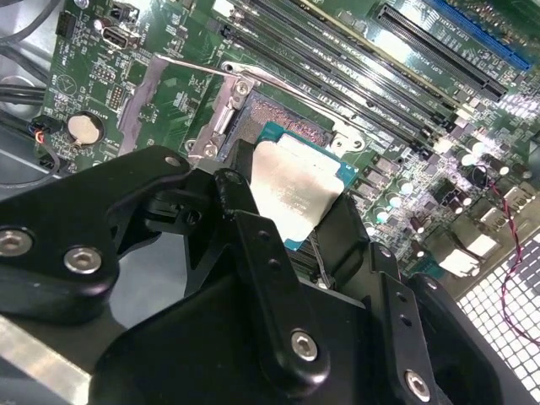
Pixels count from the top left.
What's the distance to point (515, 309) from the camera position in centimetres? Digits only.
21.4
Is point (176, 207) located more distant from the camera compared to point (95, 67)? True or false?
false
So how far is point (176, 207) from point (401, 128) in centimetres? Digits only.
16.5
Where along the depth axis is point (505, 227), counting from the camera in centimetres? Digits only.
22.5
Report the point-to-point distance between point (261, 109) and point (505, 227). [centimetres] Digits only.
18.3
